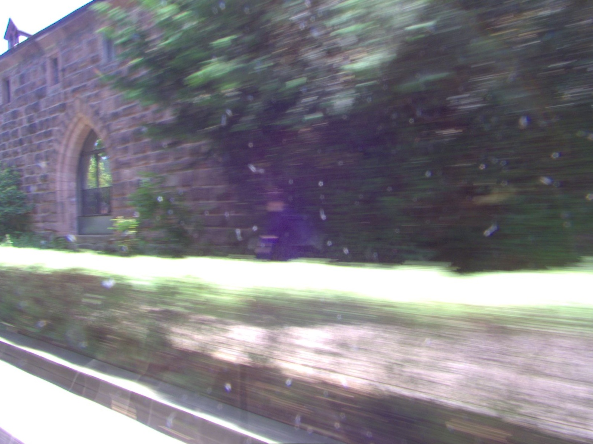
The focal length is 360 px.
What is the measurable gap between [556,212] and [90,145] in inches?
665

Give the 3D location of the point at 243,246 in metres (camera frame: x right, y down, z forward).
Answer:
(-1.46, 0.64, 9.96)

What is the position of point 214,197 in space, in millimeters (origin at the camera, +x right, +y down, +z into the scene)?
(-2378, -688, 10472)

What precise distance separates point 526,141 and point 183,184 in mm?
9013

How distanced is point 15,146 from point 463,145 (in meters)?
19.5

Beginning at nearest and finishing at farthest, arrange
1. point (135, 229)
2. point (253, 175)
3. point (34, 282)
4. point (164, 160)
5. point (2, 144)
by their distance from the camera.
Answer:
1. point (34, 282)
2. point (253, 175)
3. point (135, 229)
4. point (164, 160)
5. point (2, 144)

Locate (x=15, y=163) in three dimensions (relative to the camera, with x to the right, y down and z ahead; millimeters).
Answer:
(-13101, -2609, 16801)

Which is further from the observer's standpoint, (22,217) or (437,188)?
(22,217)

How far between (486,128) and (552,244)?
5.40 ft

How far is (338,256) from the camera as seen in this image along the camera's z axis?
5955 mm

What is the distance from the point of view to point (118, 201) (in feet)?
41.8

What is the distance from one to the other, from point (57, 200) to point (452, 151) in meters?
15.6

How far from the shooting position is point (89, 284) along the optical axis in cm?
311

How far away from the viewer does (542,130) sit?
4623 mm

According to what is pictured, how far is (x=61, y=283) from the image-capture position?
3378mm

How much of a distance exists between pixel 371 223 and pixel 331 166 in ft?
4.07

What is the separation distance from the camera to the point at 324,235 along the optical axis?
6.05m

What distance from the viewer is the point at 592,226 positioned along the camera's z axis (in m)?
4.33

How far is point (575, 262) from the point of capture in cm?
494

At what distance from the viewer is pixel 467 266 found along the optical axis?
7.09 meters

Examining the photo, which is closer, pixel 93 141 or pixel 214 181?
pixel 214 181

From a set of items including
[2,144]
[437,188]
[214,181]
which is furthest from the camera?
[2,144]

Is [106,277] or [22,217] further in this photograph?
[22,217]
